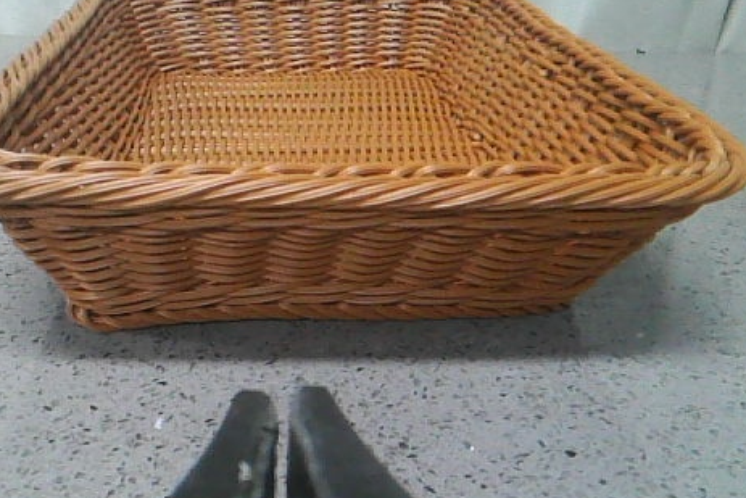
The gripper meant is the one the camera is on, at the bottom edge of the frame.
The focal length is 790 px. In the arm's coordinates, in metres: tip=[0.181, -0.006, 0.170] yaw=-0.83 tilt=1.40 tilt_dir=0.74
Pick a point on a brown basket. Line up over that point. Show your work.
Brown basket: at (216, 145)
Going straight down, the gripper lands: below the image
Error right in the image ≈ -0.024 m
Error up in the image ≈ 0.278 m
Image right, in the arm's axes = (cos(yaw), sin(yaw)) = (cos(-0.83), sin(-0.83)) = (0.675, -0.738)
Image up, in the arm's axes = (-sin(yaw), cos(yaw)) = (0.738, 0.675)
Move = error right * image right + error up * image up = -0.024 * (0.675, -0.738) + 0.278 * (0.738, 0.675) = (0.189, 0.205) m
Goal = tip + move = (0.181, -0.006) + (0.189, 0.205) = (0.370, 0.199) m
Length of the move = sqrt(0.189^2 + 0.205^2) = 0.279 m
Lined up before the move (within 0.02 m)? 0.279 >= 0.02, so no
